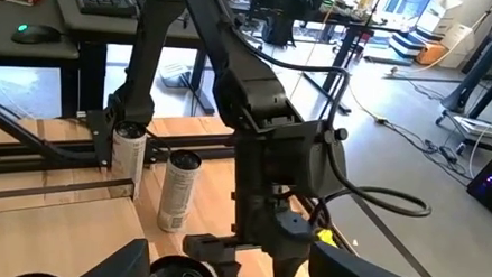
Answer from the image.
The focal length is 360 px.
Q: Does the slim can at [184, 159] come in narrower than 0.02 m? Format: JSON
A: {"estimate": false}
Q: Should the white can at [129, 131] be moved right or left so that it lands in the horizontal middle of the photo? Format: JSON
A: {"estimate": "right"}
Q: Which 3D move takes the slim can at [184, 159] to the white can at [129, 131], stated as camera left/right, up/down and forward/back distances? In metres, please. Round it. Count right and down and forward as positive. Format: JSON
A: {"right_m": -0.10, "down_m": -0.05, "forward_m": 0.03}
